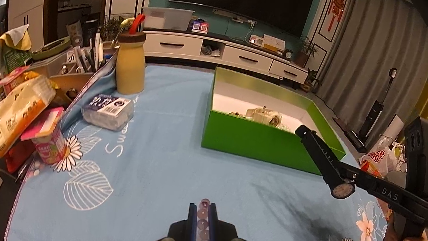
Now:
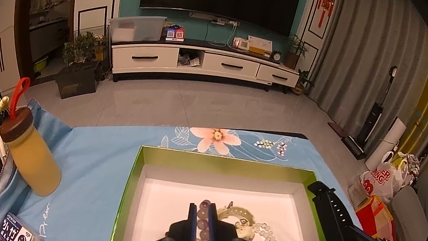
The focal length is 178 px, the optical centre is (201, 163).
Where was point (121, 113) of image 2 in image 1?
hidden
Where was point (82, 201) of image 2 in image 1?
[167, 97]
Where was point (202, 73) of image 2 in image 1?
[222, 63]
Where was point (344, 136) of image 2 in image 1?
[347, 131]
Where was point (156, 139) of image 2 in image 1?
[211, 79]
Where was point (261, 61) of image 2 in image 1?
[274, 57]
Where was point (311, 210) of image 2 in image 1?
[313, 122]
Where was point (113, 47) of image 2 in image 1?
[145, 32]
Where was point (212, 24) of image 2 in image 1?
[232, 22]
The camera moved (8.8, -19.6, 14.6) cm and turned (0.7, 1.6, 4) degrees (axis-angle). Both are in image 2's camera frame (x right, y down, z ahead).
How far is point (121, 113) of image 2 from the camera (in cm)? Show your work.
Same point in image 1: hidden, so can't triangulate
Estimated depth ≈ 111.9 cm
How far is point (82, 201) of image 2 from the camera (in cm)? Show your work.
Same point in image 1: (167, 97)
Lens distortion: too large to triangulate
Estimated depth ≈ 22.5 cm
